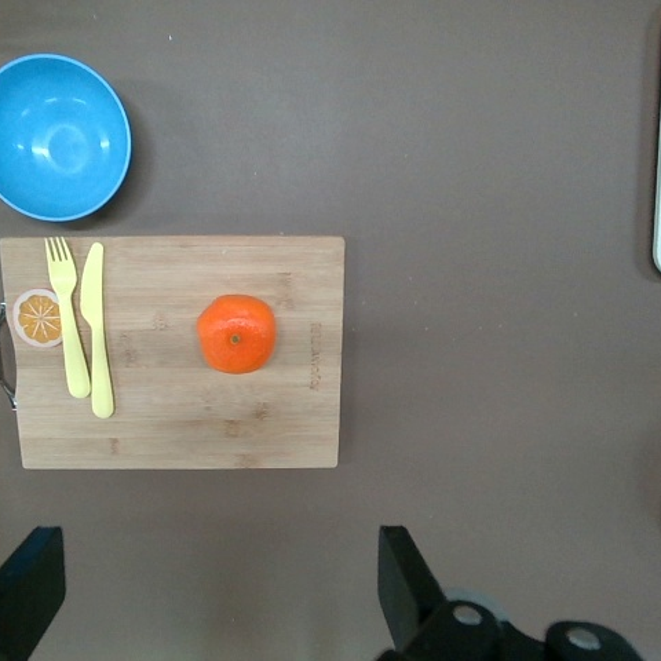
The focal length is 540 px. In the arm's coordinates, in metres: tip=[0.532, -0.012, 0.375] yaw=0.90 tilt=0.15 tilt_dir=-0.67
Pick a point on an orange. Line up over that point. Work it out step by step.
Orange: at (238, 327)
Where the gripper would land: (244, 322)
Error right in the picture ≈ -0.005 m
Error up in the picture ≈ -0.004 m
Picture right, in the arm's axes = (cos(yaw), sin(yaw)) = (cos(0.90), sin(0.90)) = (0.622, 0.783)
Picture up, in the arm's axes = (-sin(yaw), cos(yaw)) = (-0.783, 0.622)
Move = error right × picture right + error up × picture up = -0.005 × (0.622, 0.783) + (-0.004) × (-0.783, 0.622) = (0.000, -0.006) m
Goal = tip + move = (0.532, -0.012) + (0.000, -0.006) = (0.532, -0.018) m
Length of the move = √(0.000² + (-0.006)²) = 0.006 m
Lined up to begin with (within 0.02 m)? 0.006 < 0.02, so yes
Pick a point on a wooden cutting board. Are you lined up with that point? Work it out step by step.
Wooden cutting board: at (186, 413)
Where the gripper would land: (244, 322)
Error right in the picture ≈ -0.062 m
Error up in the picture ≈ -0.104 m
Picture right, in the arm's axes = (cos(yaw), sin(yaw)) = (cos(0.90), sin(0.90)) = (0.622, 0.783)
Picture up, in the arm's axes = (-sin(yaw), cos(yaw)) = (-0.783, 0.622)
Move = error right × picture right + error up × picture up = -0.062 × (0.622, 0.783) + (-0.104) × (-0.783, 0.622) = (0.043, -0.113) m
Goal = tip + move = (0.532, -0.012) + (0.043, -0.113) = (0.575, -0.125) m
Length of the move = √(0.043² + (-0.113)²) = 0.121 m
Lined up (within 0.02 m)? 0.121 ≥ 0.02, so no
